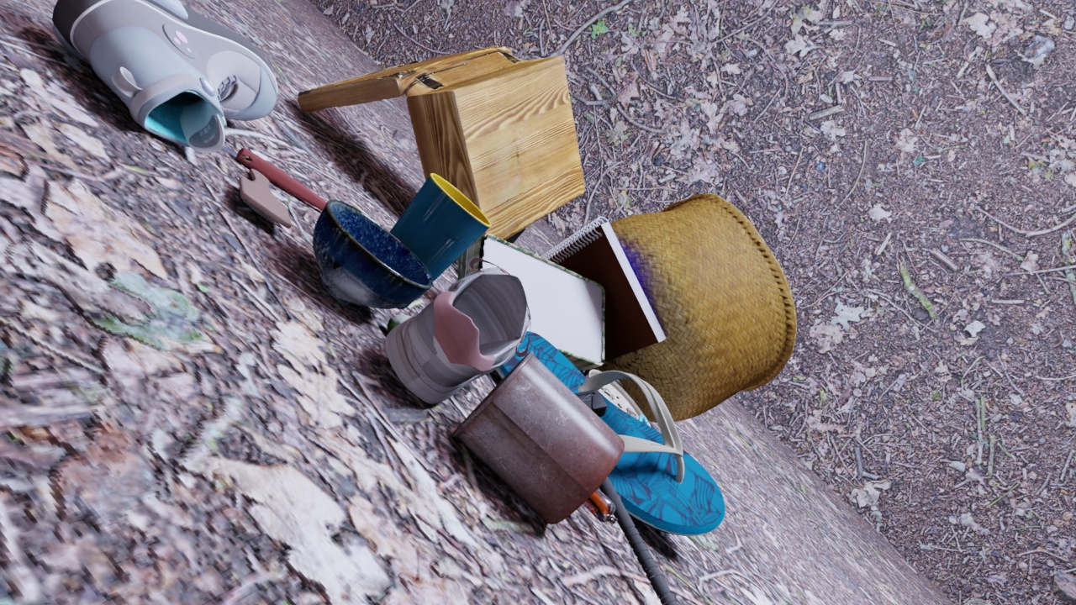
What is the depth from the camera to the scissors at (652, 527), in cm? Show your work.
Opposite edges: (645, 421), (658, 536)
True span across the line of sight ≈ 12.6 cm
Apparent span = √((658 − 645)² + (536 − 421)²) = 116 px
Focal length ≈ 770 px
Distance = focal length × true span / apparent span = 770 × 12.6 / 116 = 83.6 cm
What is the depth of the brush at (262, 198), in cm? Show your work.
Opposite edges: (244, 177), (288, 228)
True span across the line of sight ≈ 6.2 cm
Apparent span = √((288 − 244)² + (228 − 177)²) = 67 px
Distance = focal length × true span / apparent span = 770 × 6.2 / 67 = 71.3 cm
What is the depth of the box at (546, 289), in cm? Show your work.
Opposite edges: (463, 253), (604, 361)
True span across the line of sight ≈ 21.0 cm
Apparent span = √((604 − 463)² + (361 − 253)²) = 178 px
Distance = focal length × true span / apparent span = 770 × 21.0 / 178 = 90.8 cm
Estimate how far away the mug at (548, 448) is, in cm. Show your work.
Opposite edges: (491, 390), (596, 490)
True span across the line of sight ≈ 11.6 cm
Apparent span = √((596 − 491)² + (490 − 390)²) = 145 px
Distance = focal length × true span / apparent span = 770 × 11.6 / 145 = 61.6 cm
